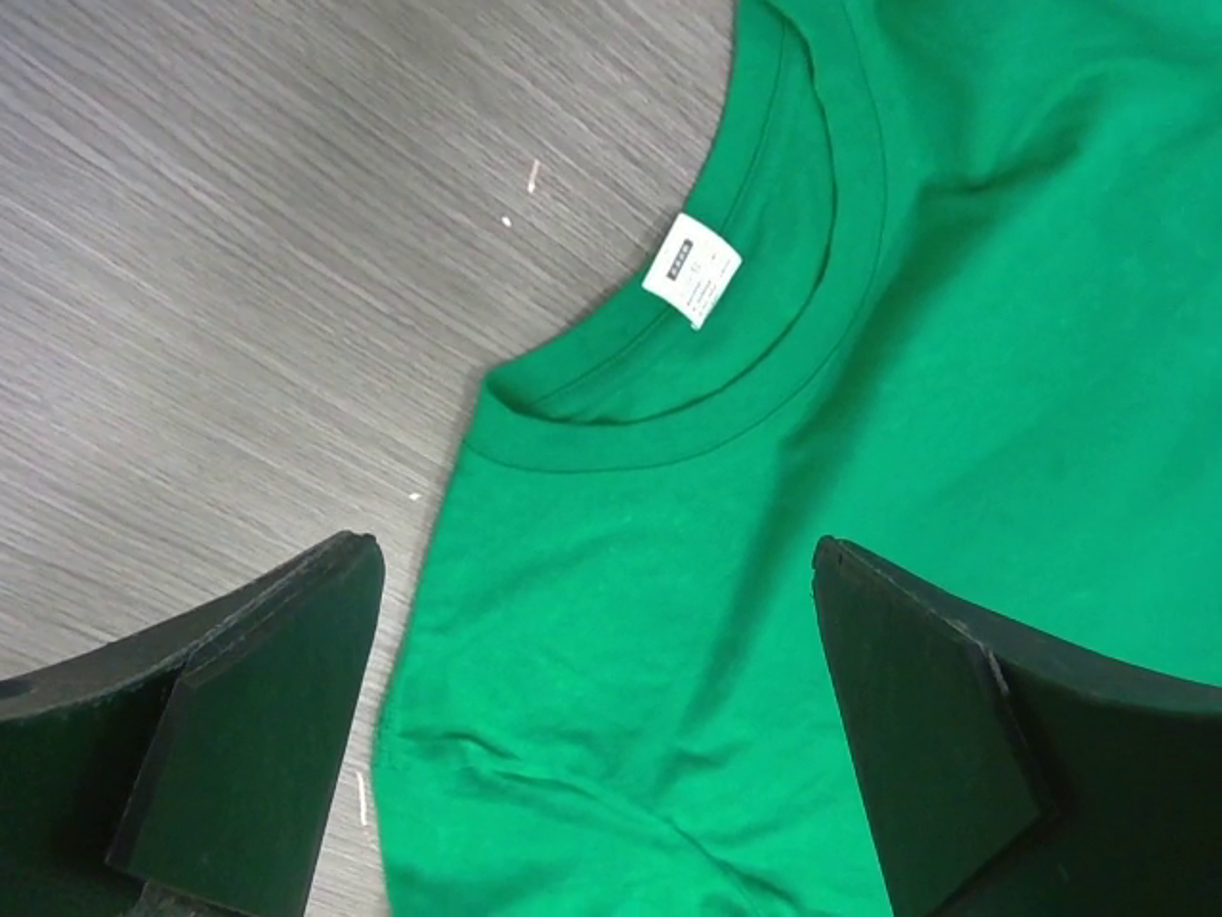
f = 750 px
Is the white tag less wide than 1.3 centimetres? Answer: no
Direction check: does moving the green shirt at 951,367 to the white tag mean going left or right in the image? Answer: left
